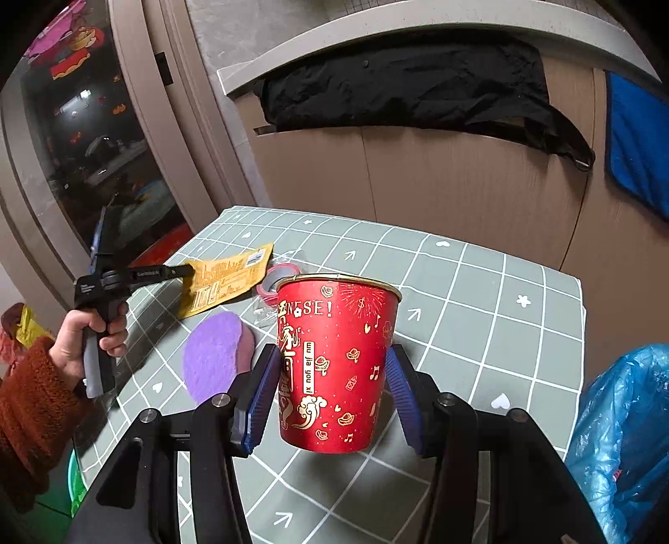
- What's the z-distance of the red paper cup at [334, 368] from the camera (inches)? Just the number.
= 4.0
- What's the z-distance of the yellow packet at [225, 280] from the camera (inches)? Just the number.
= 12.0
- What's the z-distance of the purple felt round at [213, 356] from the camera (inches)? Just the number.
= 7.8
